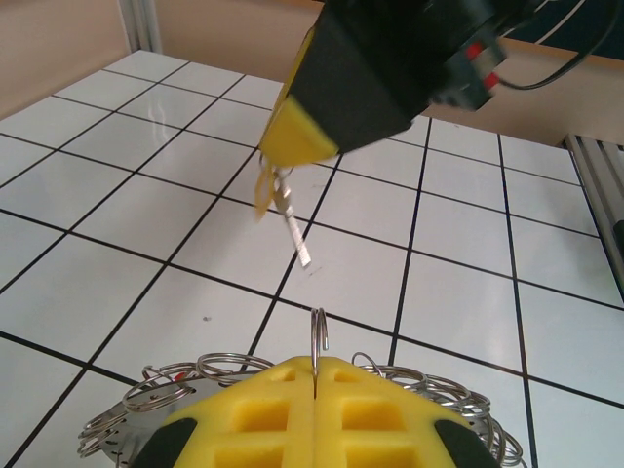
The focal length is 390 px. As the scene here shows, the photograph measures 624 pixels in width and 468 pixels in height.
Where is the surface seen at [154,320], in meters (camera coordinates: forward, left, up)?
(0.291, 0.118, -0.064)

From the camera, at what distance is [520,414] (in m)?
0.266

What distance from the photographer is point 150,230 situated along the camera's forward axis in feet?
1.168

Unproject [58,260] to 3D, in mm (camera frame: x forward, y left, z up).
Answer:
(322, 211, -21)

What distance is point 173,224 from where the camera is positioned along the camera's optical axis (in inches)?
14.38

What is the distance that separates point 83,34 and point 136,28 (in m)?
0.107

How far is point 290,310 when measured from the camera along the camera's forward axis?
0.310 metres

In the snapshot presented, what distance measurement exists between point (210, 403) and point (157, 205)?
1.131 ft

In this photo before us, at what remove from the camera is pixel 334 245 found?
1.205ft

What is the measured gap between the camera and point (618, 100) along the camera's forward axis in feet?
1.773

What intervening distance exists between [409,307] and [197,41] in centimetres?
60.0

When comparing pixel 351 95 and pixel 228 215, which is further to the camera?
pixel 228 215

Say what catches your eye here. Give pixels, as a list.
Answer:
- keyring (101, 423)
- pinched key (293, 227)

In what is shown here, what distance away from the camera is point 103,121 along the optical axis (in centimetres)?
48.1

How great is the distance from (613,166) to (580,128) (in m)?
0.083

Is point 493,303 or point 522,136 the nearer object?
point 493,303

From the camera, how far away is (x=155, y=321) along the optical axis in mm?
291

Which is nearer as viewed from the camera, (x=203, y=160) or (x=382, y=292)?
(x=382, y=292)
